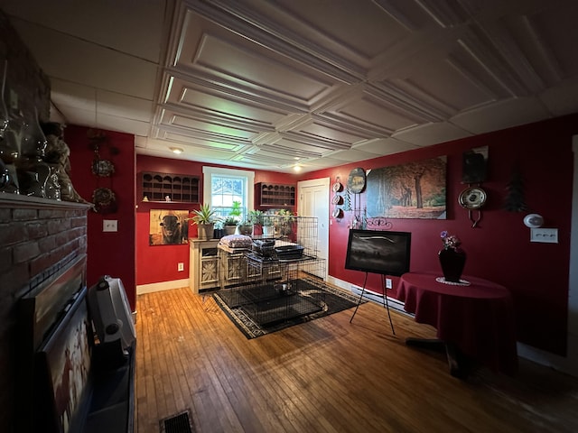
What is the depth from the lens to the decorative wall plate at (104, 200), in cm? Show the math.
Edges: (104, 187), (104, 214)
Actual span across the view: about 29.0 cm
Span in the image = 214 - 187 = 27 px
Focal length: about 230 px
Depth = focal length * actual span / span in the image = 230 * 29.0 / 27 = 247.0 cm
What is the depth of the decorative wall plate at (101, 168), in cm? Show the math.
Edges: (91, 168), (114, 168)
Actual span across the view: about 25.1 cm
Span in the image = 114 - 91 = 23 px
Depth = focal length * actual span / span in the image = 230 * 25.1 / 23 = 251.0 cm
